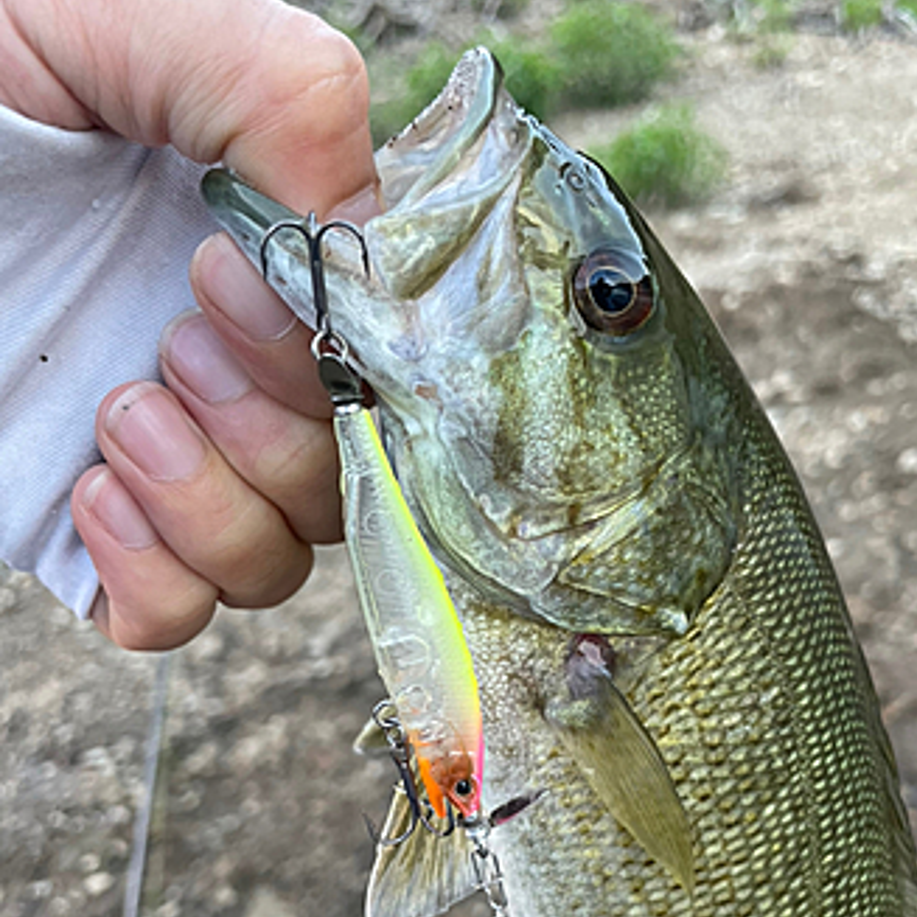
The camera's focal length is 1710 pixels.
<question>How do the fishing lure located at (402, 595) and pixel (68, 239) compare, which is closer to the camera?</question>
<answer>The fishing lure located at (402, 595).</answer>
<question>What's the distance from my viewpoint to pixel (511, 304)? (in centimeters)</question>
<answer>Approx. 25.3 cm.</answer>
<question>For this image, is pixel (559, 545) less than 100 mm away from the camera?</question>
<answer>No.</answer>
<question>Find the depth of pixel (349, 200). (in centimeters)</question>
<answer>Approx. 27.9 cm.</answer>
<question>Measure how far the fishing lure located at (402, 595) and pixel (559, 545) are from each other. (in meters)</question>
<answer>Approx. 0.027 m.</answer>
